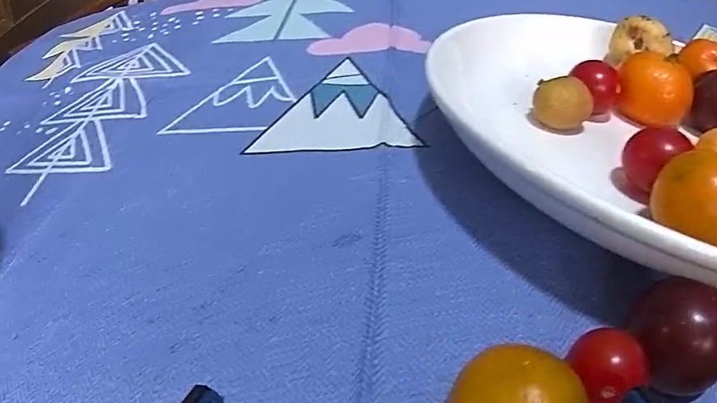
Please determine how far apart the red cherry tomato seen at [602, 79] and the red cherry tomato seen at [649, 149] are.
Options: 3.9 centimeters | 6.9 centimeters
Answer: 6.9 centimeters
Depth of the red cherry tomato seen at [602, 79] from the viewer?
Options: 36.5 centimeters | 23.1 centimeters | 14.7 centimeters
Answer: 23.1 centimeters
